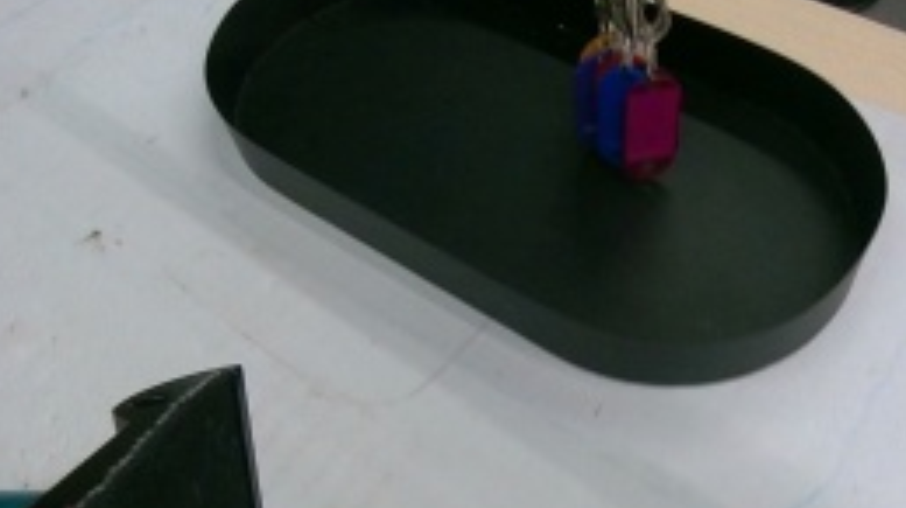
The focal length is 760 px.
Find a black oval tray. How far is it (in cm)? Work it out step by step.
Pixel: (393, 57)
Endpoints: (227, 16), (848, 283)
Apparent size = sqrt((848 - 227)**2 + (283 - 16)**2) = 676 px
True size ~ 29.5 cm
Distance = focal length * true size / apparent size = 760 * 29.5 / 676 = 33.2 cm
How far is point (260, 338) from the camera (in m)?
0.286
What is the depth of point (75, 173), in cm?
33.8
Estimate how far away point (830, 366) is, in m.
0.267
